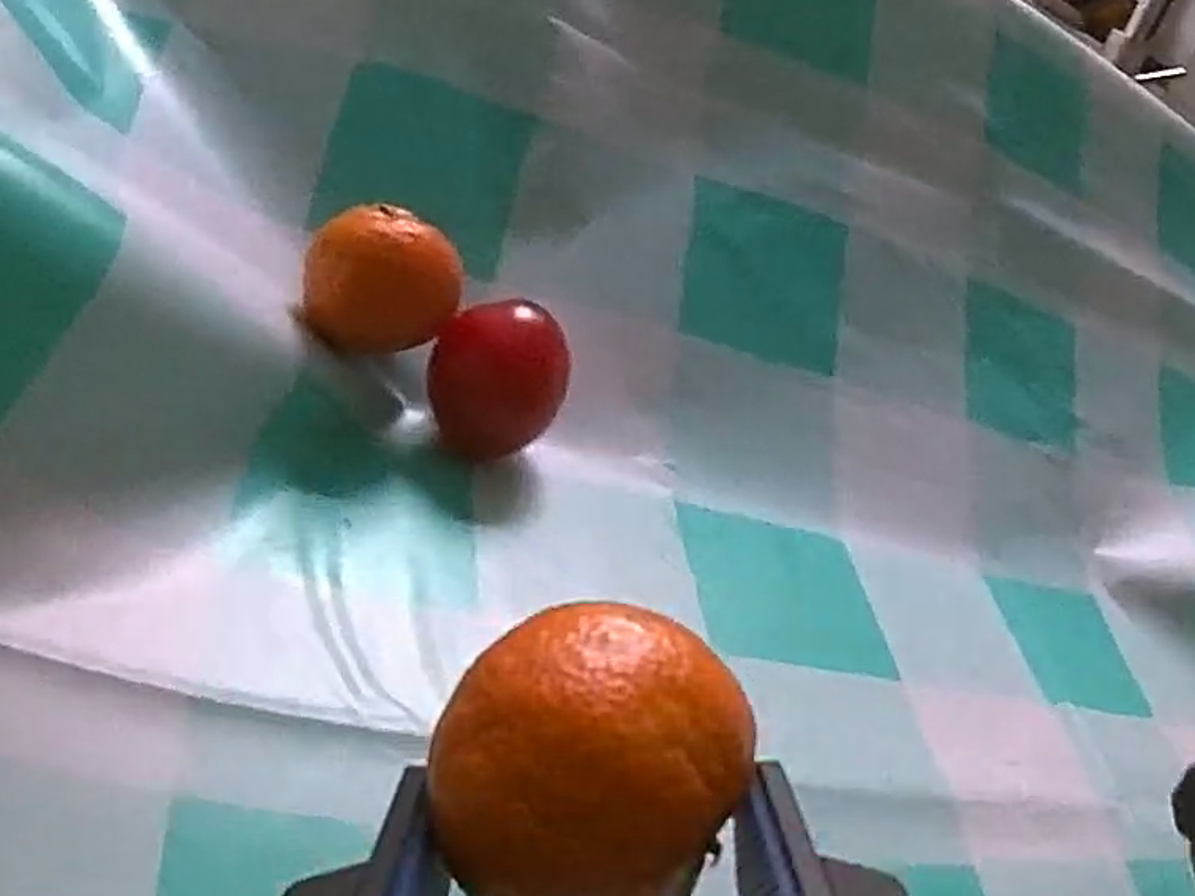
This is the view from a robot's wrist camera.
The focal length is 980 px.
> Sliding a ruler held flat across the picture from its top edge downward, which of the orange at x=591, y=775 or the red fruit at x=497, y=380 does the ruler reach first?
the red fruit
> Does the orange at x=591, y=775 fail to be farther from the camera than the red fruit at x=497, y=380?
yes
